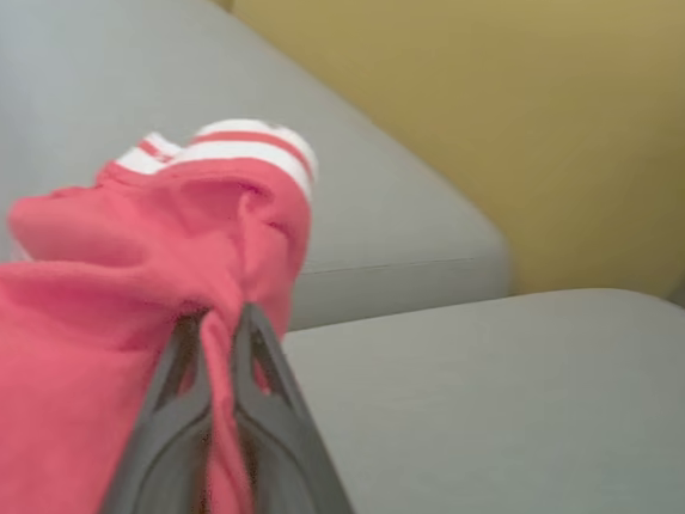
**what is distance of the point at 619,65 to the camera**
About 74.8 cm

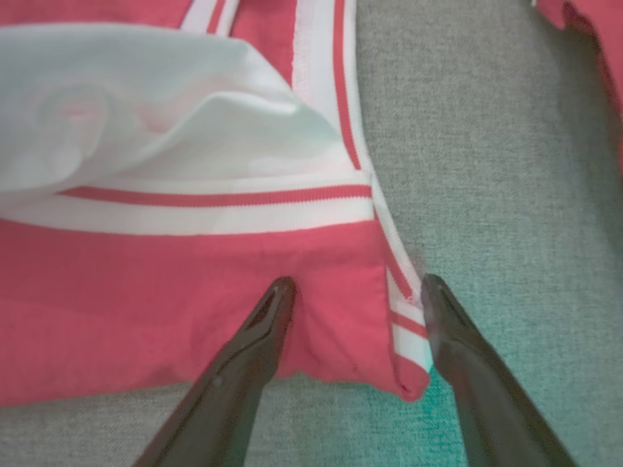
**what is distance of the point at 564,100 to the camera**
About 11.0 cm

